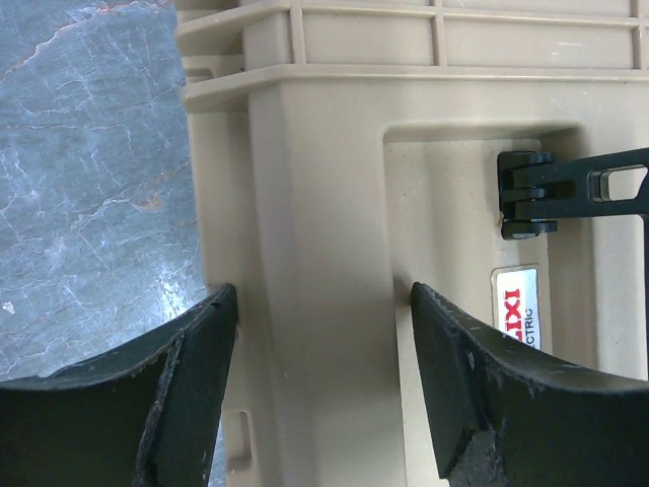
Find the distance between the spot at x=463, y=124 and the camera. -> Estimated at 14.5cm.
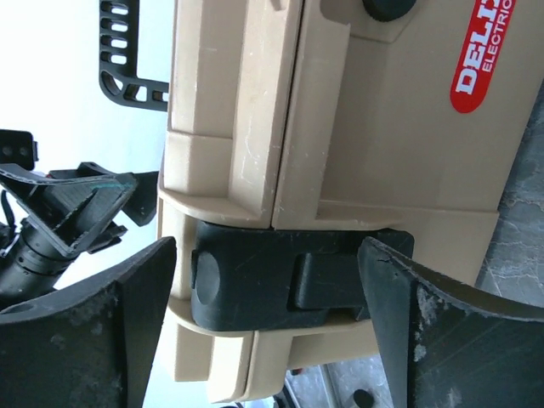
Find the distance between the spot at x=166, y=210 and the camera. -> Estimated at 15.9cm.
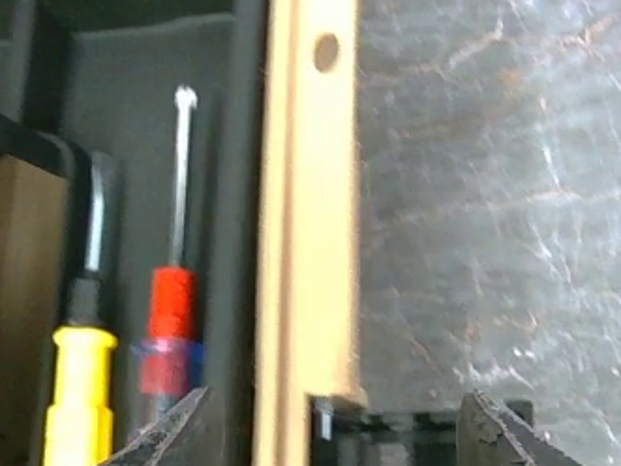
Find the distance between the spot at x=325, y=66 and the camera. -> Estimated at 22.9cm.
